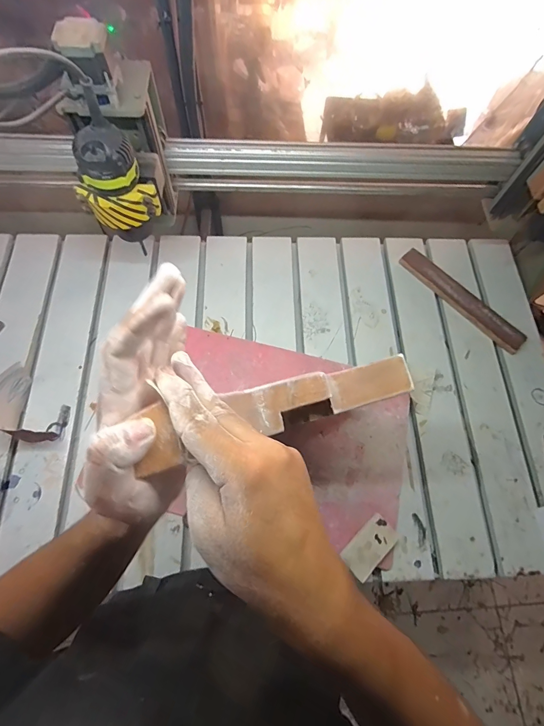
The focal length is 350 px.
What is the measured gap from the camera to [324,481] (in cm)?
62.0

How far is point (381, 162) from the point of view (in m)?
0.63

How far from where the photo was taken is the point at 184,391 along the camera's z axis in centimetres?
21.6

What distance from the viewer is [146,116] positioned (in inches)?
19.72

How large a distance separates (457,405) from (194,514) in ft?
2.08

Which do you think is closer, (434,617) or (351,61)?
(434,617)

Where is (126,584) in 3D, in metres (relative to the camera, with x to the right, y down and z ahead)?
(-0.227, 0.343, 0.550)

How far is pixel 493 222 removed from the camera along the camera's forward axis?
2.335 feet

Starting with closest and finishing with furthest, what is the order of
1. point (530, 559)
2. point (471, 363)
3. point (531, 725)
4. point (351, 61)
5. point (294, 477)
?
point (294, 477), point (530, 559), point (471, 363), point (531, 725), point (351, 61)

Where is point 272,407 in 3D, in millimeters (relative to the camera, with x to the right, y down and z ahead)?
(0, 40, 321)

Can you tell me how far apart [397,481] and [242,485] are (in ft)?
1.69

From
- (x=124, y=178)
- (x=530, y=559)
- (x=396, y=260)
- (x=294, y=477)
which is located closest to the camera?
(x=294, y=477)

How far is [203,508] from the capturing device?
201mm

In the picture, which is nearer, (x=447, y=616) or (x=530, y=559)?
(x=530, y=559)

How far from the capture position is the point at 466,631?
1.21m

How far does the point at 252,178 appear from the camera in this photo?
0.67 meters

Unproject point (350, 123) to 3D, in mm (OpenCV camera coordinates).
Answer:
(212, -642, 952)

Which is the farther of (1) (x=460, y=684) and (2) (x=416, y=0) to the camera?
(2) (x=416, y=0)

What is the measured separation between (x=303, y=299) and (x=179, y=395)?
1.907 feet

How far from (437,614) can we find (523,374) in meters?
0.98

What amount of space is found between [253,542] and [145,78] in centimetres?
61.7

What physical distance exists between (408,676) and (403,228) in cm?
109.9

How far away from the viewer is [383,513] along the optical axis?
604 millimetres
